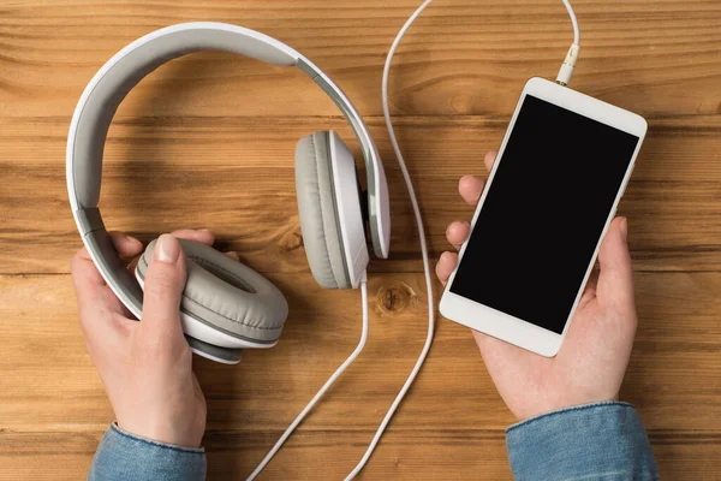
The camera is separated from the headphone by 53 cm.
Along the camera's viewing axis, the headphone headband is 52 cm out.
As far as I can tell, the spot at pixel <184, 205> is 59 cm from the camera.
